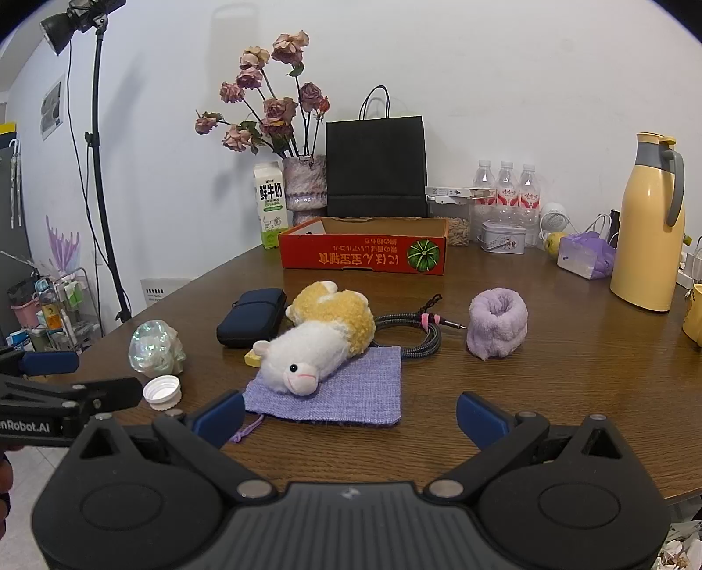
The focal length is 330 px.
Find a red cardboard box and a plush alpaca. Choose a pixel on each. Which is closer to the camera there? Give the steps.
Red cardboard box: pixel (378, 244), depth ≈ 58.1 cm
Plush alpaca: pixel (334, 329), depth ≈ 28.4 cm
Compare the depths: 28.4 < 58.1
Closer: plush alpaca
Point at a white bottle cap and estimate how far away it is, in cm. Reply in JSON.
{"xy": [162, 393], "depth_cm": 27.4}
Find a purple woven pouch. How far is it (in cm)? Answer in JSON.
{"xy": [362, 393], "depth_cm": 27.0}
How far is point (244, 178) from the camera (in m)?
0.96
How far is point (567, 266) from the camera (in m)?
0.59
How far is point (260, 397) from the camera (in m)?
0.28
